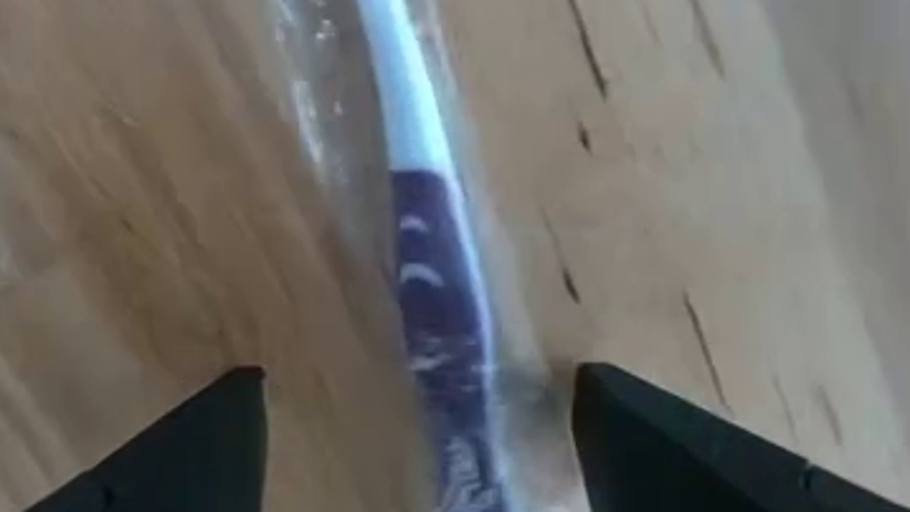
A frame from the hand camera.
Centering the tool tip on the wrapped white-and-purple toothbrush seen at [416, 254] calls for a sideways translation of 0.3cm to the left.
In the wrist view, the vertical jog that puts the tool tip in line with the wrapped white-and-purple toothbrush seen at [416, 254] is 2.0cm up.
